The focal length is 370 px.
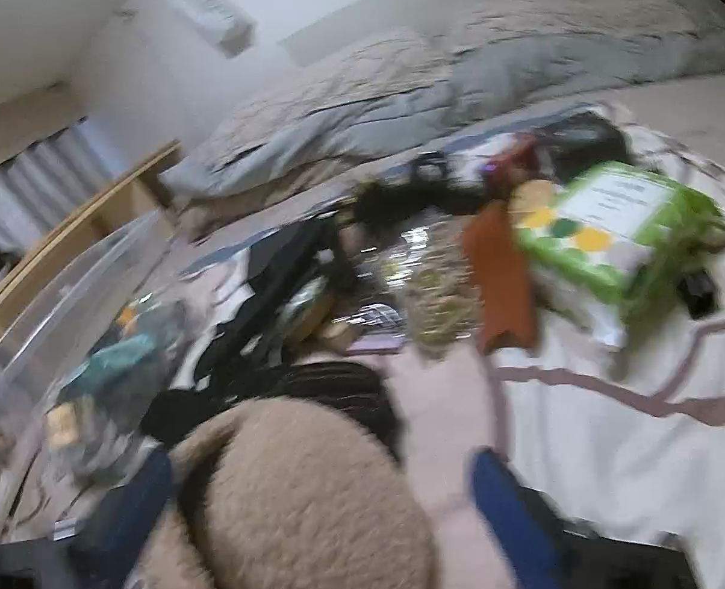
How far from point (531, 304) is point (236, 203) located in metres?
0.868

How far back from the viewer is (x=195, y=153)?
965 mm

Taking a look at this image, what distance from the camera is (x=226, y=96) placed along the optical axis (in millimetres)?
1167

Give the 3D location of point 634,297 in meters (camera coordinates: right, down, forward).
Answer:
(0.168, -0.005, 0.184)

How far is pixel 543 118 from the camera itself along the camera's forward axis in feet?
1.742

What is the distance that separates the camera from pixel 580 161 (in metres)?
0.335

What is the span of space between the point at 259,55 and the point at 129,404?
1.199 metres

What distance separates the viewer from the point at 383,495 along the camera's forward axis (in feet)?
0.381

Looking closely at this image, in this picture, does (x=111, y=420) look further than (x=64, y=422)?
Yes

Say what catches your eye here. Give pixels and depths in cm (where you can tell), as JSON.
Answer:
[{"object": "earmuffs", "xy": [315, 528], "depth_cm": 9.5}, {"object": "brown case", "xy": [502, 282], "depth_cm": 24.5}, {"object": "clear plastic bin", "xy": [20, 367]}, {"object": "green wipes pack", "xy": [616, 228], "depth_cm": 19.7}]

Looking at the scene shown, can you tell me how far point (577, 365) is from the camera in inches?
7.80

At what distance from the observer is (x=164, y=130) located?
123.5cm

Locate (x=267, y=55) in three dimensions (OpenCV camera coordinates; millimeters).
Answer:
(-300, -850, 1073)

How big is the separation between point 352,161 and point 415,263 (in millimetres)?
606

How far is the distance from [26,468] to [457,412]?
2.667ft

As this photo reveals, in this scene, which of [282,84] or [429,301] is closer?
[429,301]

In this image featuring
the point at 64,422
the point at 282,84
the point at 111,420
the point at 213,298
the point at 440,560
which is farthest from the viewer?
the point at 282,84

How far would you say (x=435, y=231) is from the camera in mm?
298
